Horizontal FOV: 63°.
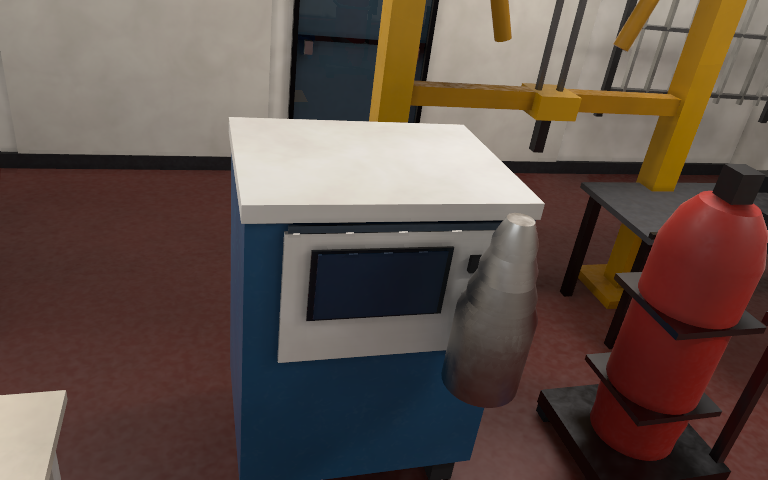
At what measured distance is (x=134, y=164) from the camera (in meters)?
4.97

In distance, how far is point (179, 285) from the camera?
12.168 feet

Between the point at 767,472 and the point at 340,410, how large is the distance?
7.095ft

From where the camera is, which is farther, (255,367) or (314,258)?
(255,367)

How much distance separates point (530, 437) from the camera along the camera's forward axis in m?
2.99

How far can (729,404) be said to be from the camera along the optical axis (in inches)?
133.38

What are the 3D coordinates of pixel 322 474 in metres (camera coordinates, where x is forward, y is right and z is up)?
(2.450, -0.241, -0.919)

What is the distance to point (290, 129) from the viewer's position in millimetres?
2349

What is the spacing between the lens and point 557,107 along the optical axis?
3.32m

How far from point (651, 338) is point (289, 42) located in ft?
11.54

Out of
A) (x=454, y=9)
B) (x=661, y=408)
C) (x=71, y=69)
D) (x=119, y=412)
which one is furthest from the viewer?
(x=454, y=9)

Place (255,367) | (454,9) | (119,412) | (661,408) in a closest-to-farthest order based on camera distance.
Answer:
(255,367)
(661,408)
(119,412)
(454,9)

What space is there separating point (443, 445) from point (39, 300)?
7.740 ft

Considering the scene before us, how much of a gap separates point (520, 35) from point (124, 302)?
3.77m

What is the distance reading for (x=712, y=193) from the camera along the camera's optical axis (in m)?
2.41

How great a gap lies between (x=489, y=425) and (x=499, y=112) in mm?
3311

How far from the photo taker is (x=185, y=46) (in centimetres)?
463.5

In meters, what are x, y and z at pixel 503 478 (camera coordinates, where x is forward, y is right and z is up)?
(2.759, 0.527, -1.052)

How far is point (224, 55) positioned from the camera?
15.546 ft

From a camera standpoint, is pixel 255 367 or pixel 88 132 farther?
pixel 88 132

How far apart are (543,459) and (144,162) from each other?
12.301ft

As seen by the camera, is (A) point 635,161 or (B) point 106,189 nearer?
(B) point 106,189

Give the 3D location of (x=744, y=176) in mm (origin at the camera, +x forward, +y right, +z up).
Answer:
(2240, 1291, 227)
